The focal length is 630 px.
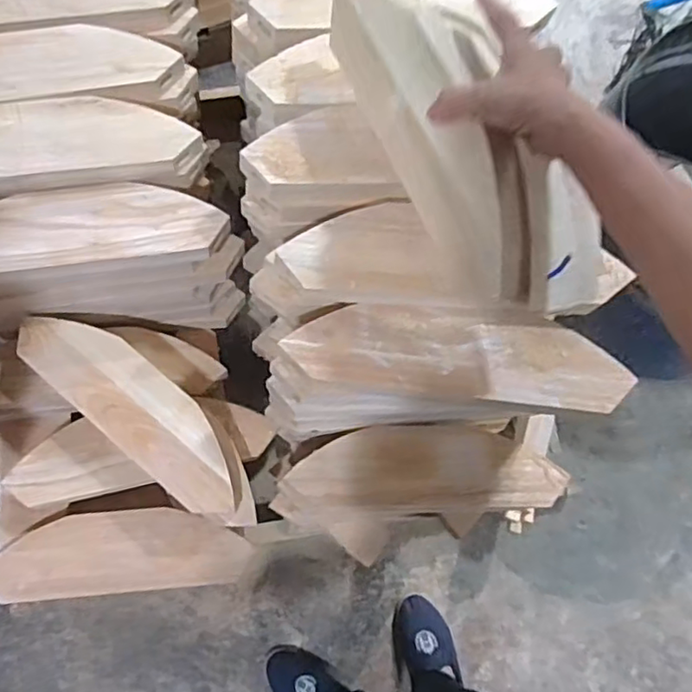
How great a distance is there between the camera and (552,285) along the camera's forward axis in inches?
19.92

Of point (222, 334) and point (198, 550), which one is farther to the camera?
point (222, 334)

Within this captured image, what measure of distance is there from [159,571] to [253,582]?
1.536 feet

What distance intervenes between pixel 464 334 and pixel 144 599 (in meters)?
0.808

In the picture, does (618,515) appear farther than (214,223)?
Yes

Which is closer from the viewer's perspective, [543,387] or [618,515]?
[543,387]

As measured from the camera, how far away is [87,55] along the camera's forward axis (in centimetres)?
69.1

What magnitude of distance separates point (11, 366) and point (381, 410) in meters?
0.461

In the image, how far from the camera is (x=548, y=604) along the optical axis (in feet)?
3.964

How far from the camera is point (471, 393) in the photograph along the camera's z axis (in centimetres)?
59.7

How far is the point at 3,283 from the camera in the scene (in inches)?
24.85

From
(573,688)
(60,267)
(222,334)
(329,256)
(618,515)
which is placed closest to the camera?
(329,256)

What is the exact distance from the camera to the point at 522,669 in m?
1.152

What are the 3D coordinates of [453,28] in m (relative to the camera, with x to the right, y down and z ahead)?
(0.086, -0.262, 0.534)

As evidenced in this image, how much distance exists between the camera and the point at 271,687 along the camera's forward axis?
1.083m

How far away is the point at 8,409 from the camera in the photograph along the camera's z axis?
732mm

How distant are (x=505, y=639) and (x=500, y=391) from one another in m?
0.794

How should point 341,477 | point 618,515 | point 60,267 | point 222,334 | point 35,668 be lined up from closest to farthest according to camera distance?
point 60,267 → point 341,477 → point 222,334 → point 35,668 → point 618,515

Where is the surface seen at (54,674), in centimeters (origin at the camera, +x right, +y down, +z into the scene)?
(-50.8, 57.1, 103.2)

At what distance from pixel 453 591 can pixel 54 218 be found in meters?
0.950

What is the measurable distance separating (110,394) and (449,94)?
1.532ft

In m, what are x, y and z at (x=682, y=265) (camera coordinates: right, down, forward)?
(0.183, -0.044, 0.372)

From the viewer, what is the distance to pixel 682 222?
14.74 inches
